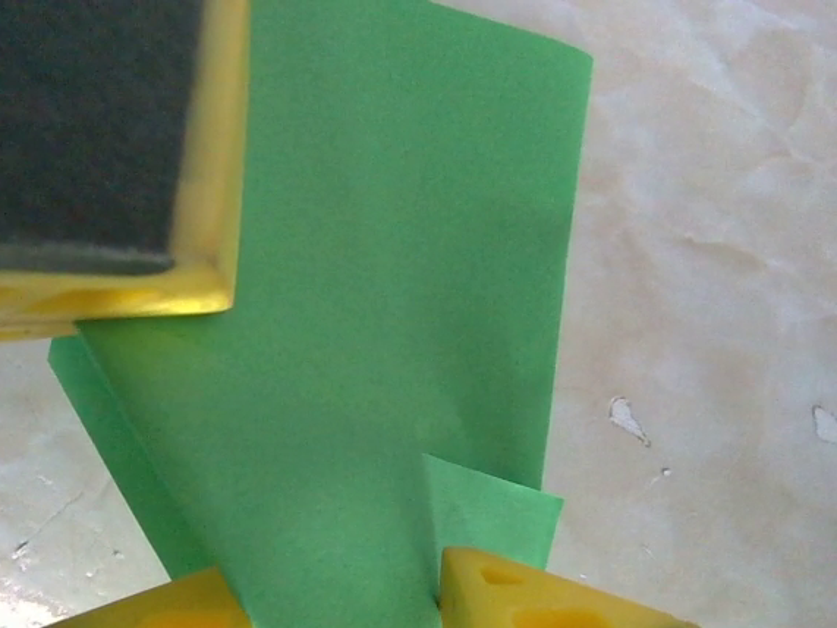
- How far away along the pointing direction is the green paper near (386, 341) from the gripper fingertips?
[A] 3.2 centimetres
[B] 5.1 centimetres
- [A]
- The green paper near (386, 341): does the gripper go up or down in its camera picture to point straight at it?
[A] up
[B] down
- [A]
